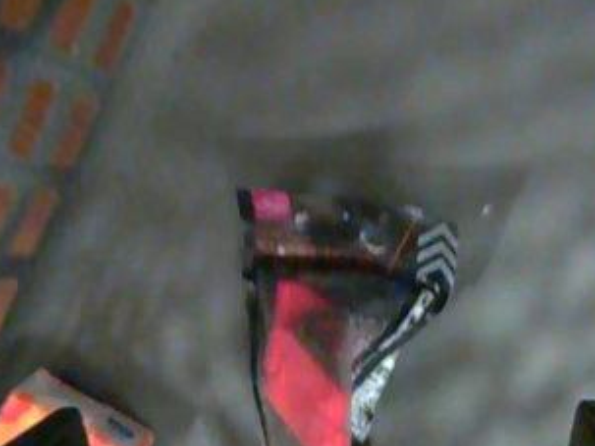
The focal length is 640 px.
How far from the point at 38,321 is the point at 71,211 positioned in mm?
46

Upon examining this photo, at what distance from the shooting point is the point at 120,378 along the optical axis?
25.3 cm

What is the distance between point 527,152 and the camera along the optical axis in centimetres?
22.9

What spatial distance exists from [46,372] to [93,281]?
0.127 feet

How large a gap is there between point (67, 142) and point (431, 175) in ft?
0.429

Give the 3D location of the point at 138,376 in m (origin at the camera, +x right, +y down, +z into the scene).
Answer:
(-0.062, 0.059, 0.252)

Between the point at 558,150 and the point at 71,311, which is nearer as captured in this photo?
the point at 558,150

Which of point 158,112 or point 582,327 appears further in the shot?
point 158,112

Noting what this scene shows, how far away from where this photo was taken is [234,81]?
9.62 inches

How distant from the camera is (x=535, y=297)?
0.752 feet

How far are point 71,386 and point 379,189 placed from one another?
5.61 inches

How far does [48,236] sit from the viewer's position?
242 mm

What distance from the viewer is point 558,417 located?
228 mm

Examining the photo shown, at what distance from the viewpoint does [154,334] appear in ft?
0.824

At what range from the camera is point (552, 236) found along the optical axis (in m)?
0.228

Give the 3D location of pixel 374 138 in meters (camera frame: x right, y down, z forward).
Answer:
(0.029, -0.032, 0.237)

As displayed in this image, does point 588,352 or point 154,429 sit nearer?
point 588,352

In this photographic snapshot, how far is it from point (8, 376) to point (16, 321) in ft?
0.075

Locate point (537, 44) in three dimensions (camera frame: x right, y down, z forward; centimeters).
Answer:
(8.7, -6.5, 22.7)

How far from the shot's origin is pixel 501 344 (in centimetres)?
23.1

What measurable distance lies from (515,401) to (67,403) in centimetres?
16.4
